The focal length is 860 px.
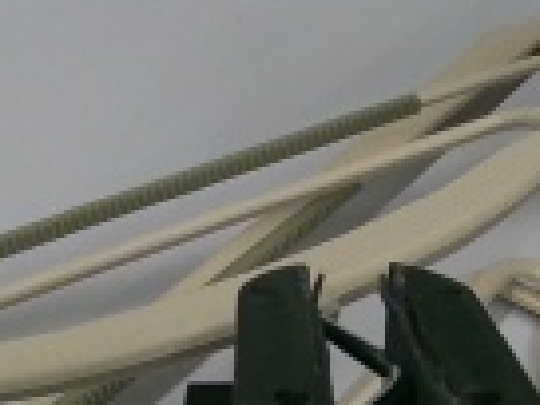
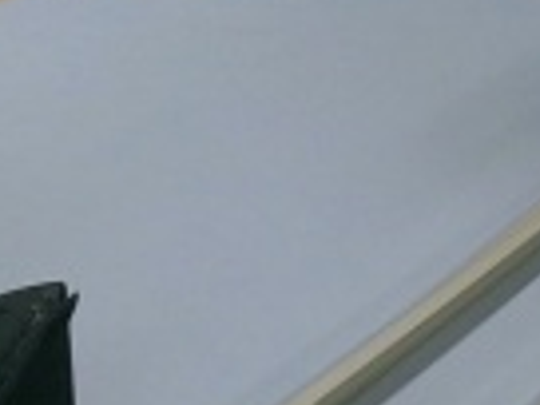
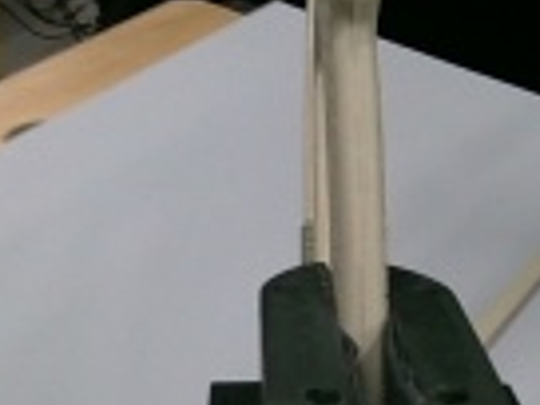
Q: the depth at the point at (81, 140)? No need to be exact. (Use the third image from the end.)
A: Roughly 293 mm.
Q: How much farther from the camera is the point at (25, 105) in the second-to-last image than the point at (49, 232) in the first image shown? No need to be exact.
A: 160 mm.
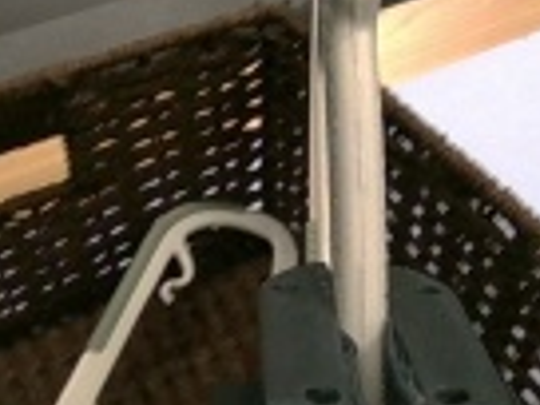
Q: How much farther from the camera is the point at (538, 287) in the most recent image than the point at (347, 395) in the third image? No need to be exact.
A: 176 mm.
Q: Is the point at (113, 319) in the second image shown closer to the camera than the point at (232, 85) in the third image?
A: Yes.
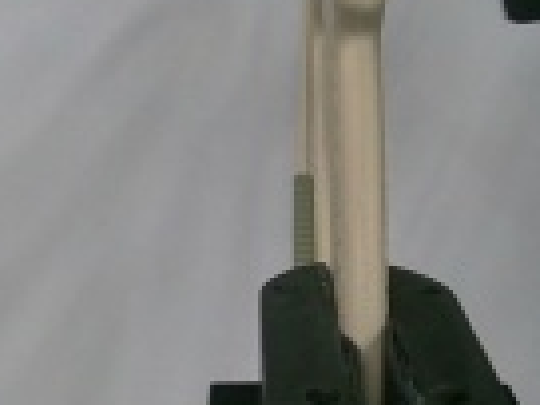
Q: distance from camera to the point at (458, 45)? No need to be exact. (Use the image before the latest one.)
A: Roughly 579 mm.
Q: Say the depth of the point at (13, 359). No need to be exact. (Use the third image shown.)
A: Roughly 407 mm.
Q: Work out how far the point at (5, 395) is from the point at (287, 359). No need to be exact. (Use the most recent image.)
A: Roughly 174 mm.
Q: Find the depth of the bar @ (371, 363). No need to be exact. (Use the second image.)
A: Roughly 292 mm.
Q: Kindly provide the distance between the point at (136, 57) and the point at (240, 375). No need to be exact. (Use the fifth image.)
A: Roughly 145 mm.
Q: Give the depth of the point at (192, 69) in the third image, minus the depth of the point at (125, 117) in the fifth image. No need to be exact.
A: 330 mm.
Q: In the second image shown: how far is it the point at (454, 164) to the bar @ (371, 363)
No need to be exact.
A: Roughly 134 mm.
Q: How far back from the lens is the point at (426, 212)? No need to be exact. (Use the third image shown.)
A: Roughly 510 mm.
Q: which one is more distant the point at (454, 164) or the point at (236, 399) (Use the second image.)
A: The point at (454, 164).
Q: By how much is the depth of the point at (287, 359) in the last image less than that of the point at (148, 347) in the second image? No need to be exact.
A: 208 mm.
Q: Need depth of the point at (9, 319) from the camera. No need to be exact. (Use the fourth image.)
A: Roughly 355 mm.
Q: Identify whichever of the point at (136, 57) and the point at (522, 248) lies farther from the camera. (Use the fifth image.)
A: The point at (136, 57).
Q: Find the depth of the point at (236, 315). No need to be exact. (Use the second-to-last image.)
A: Roughly 371 mm.
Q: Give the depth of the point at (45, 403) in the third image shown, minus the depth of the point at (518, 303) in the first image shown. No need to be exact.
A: 159 mm.
